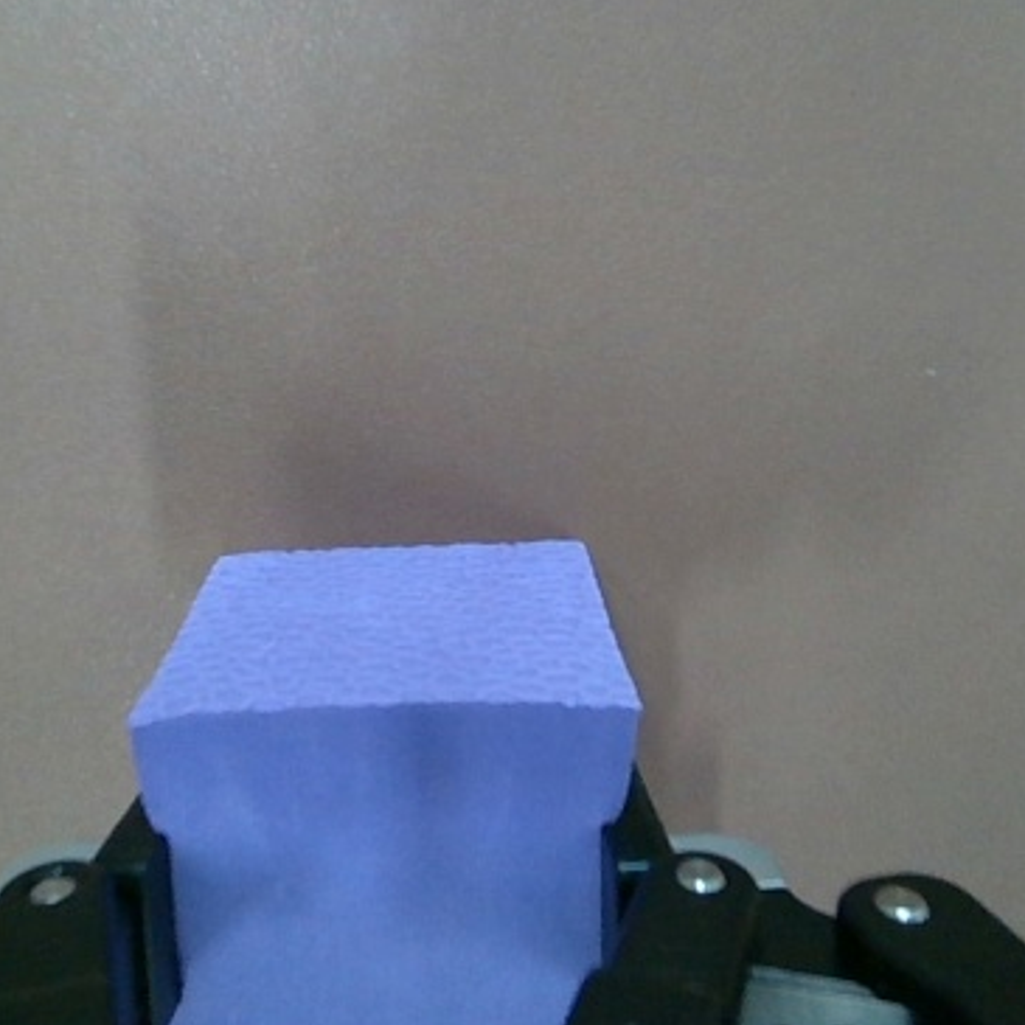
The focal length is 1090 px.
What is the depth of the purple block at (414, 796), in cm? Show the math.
True size ≈ 5.3 cm
Edge pixels: (144, 796), (622, 796)
Apparent size = 622 − 144 = 478 px
Depth = focal length × true size / apparent size = 1090 × 5.3 / 478 = 12.1 cm
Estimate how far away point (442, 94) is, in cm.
16.9
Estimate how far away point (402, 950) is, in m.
0.123
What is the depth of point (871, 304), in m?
0.175
